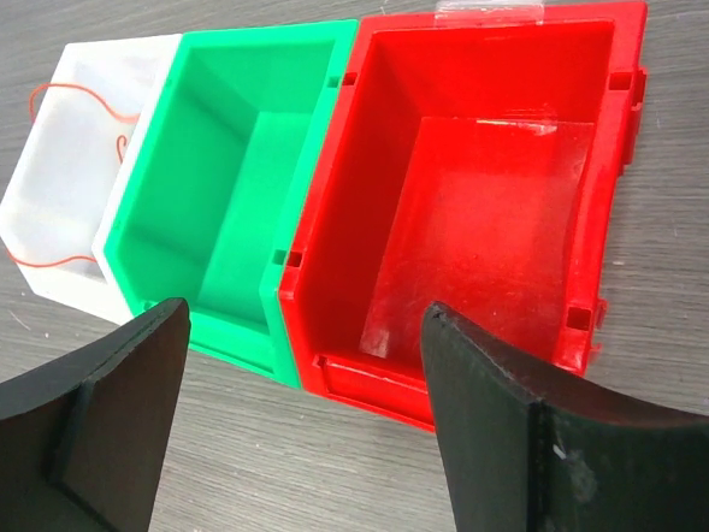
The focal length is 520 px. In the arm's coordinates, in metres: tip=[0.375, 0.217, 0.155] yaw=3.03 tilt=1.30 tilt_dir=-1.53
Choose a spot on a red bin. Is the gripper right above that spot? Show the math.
Red bin: pixel (478, 152)
Where the gripper would land: (411, 366)
Error right in the image ≈ 0.037 m
Error up in the image ≈ 0.119 m
Image right, in the arm's axes = (cos(yaw), sin(yaw)) = (cos(3.03), sin(3.03)) = (-0.994, 0.111)
Image up, in the arm's axes = (-sin(yaw), cos(yaw)) = (-0.111, -0.994)
Move = error right · image right + error up · image up = 0.037 · (-0.994, 0.111) + 0.119 · (-0.111, -0.994) = (-0.050, -0.114) m
New position = tip + move = (0.375, 0.217) + (-0.050, -0.114) = (0.325, 0.103) m
Length of the move = √((-0.050)² + (-0.114)²) = 0.124 m
Lined up (within 0.02 m)? 0.124 ≥ 0.02, so no
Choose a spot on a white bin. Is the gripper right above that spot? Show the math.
White bin: pixel (68, 165)
Where the gripper would land: (411, 366)
Error right in the image ≈ -0.243 m
Error up in the image ≈ 0.164 m
Image right, in the arm's axes = (cos(yaw), sin(yaw)) = (cos(3.03), sin(3.03)) = (-0.994, 0.111)
Image up, in the arm's axes = (-sin(yaw), cos(yaw)) = (-0.111, -0.994)
Move = error right · image right + error up · image up = -0.243 · (-0.994, 0.111) + 0.164 · (-0.111, -0.994) = (0.223, -0.190) m
New position = tip + move = (0.375, 0.217) + (0.223, -0.190) = (0.598, 0.027) m
Length of the move = √(0.223² + (-0.190)²) = 0.293 m
Lined up (within 0.02 m)? 0.293 ≥ 0.02, so no
